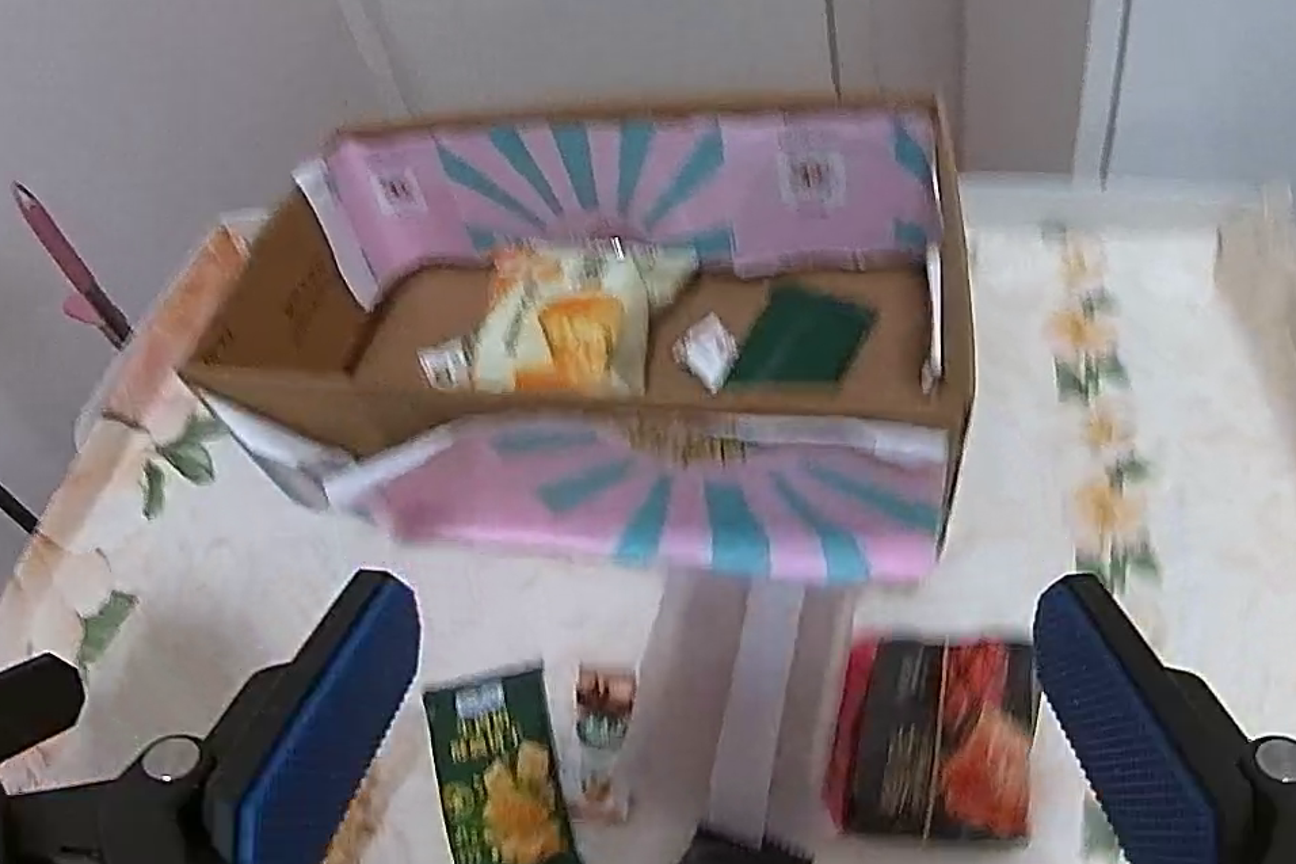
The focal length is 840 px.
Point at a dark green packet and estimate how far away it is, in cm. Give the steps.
Location: (808, 337)
Opposite edges: (750, 327), (847, 368)
Apparent size = √((847 − 750)² + (368 − 327)²) = 105 px
Actual size ≈ 4.9 cm
Distance from the camera = focal length × actual size ÷ apparent size = 840 × 4.9 ÷ 105 = 39.2 cm
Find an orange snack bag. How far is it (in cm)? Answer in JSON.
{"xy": [564, 330], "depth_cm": 34.8}
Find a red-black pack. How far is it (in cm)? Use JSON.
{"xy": [937, 743], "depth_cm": 24.8}
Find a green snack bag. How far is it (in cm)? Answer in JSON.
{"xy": [503, 784], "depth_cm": 26.3}
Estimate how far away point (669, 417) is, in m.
0.249
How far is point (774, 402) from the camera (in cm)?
24.4
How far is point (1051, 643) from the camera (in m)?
0.102
